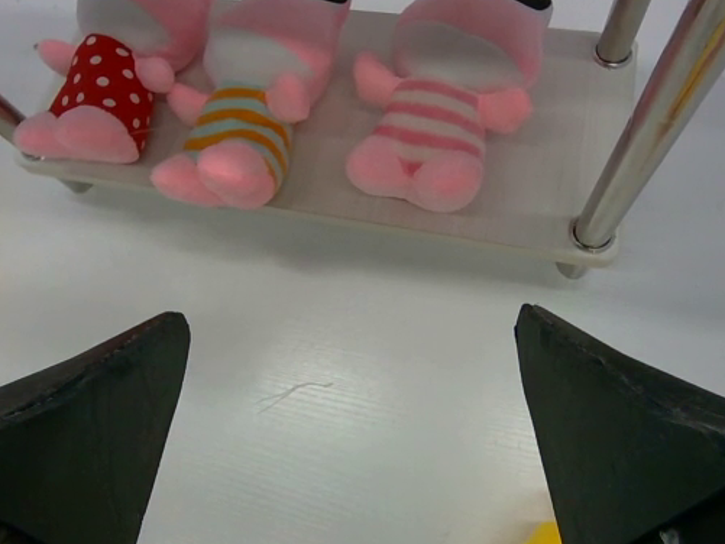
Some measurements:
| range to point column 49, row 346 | 49.6 cm |
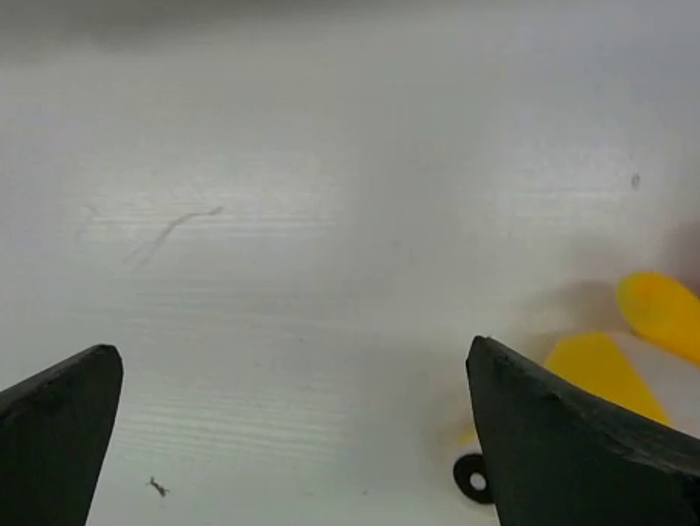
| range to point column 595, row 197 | 29.4 cm |
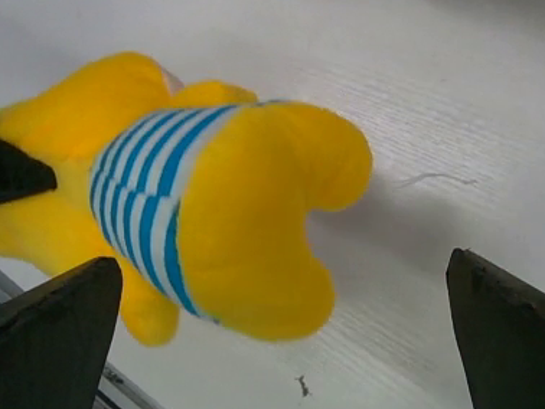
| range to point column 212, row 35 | 40.2 cm |
